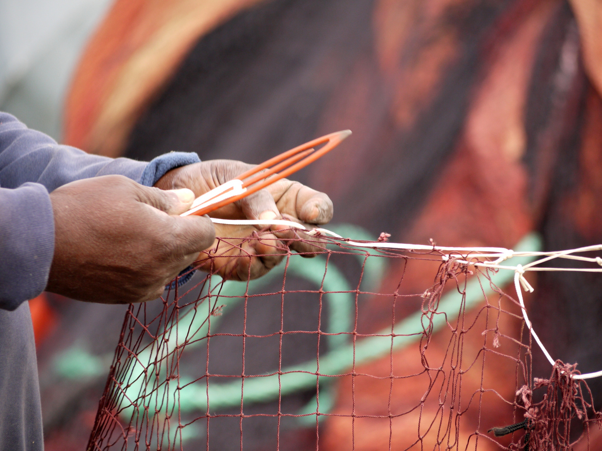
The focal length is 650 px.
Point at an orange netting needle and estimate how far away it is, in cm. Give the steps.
Pixel: (266, 173)
Opposite edges: (180, 215), (350, 131)
Span in pixels = sqrt((350 - 180)^2 + (215 - 131)^2) = 190 px
Physical span ≈ 13.0 cm
Depth = focal length * physical span / span in pixels = 650 * 13.0 / 190 = 44.5 cm
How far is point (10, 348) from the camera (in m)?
0.43
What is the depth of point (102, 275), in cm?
38.1
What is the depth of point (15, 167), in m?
0.48
